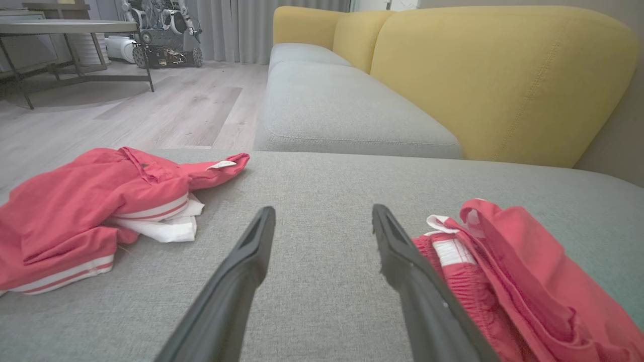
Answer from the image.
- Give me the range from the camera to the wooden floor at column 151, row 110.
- 154.2 centimetres
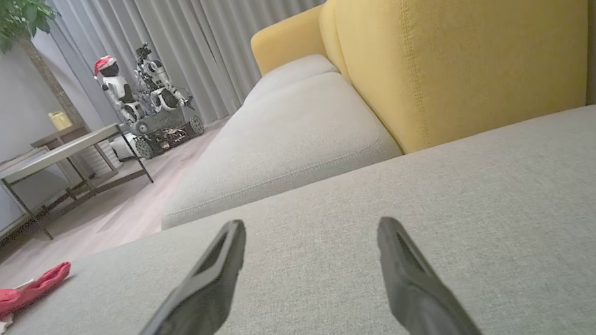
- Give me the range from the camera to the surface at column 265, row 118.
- 107.8 centimetres
